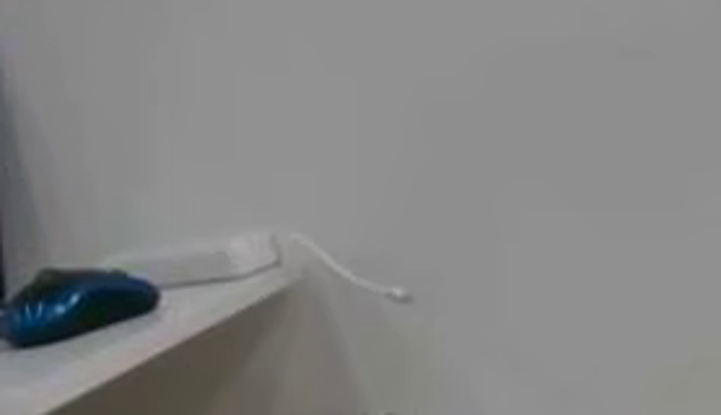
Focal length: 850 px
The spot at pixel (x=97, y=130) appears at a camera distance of 79 cm.
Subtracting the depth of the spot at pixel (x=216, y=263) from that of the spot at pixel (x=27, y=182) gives 14 cm.
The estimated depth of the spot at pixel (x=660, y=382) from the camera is 66 cm.
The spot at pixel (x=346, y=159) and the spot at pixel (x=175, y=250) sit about 15 cm from each other.
